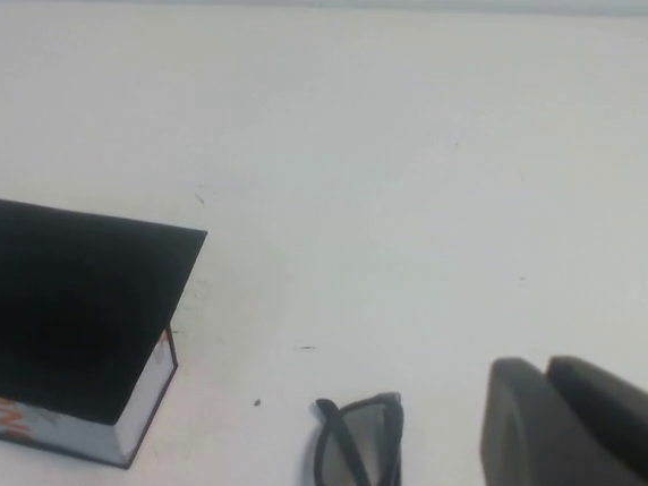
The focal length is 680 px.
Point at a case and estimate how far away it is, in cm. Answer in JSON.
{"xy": [49, 323], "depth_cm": 36.0}
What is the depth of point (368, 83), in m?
0.617
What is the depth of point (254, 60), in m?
0.653
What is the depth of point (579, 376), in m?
0.107
